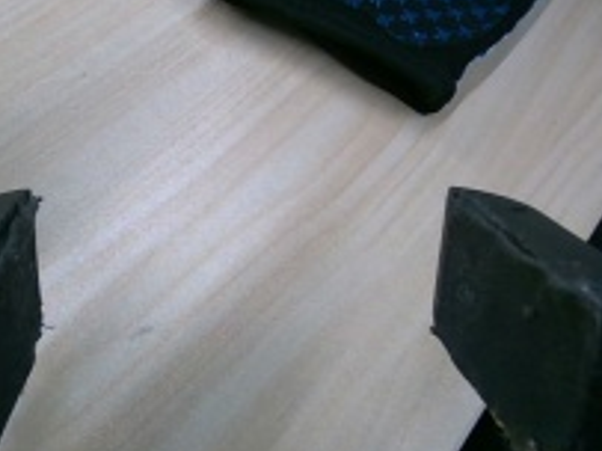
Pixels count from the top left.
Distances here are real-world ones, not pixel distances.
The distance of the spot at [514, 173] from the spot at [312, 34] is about 6 centimetres.
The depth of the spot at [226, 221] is 14 centimetres.
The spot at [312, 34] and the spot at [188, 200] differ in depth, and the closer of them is the spot at [188, 200].
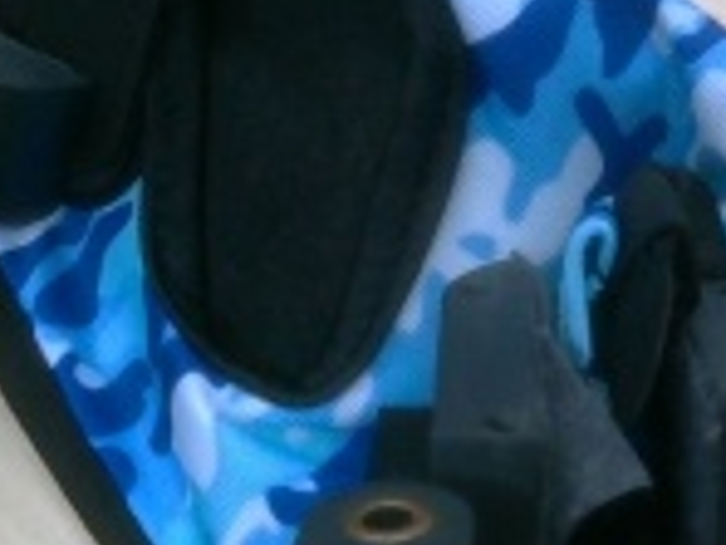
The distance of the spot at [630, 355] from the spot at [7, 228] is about 9 centimetres.
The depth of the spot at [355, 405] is 9 centimetres.
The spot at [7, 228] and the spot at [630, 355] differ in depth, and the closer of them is the spot at [630, 355].
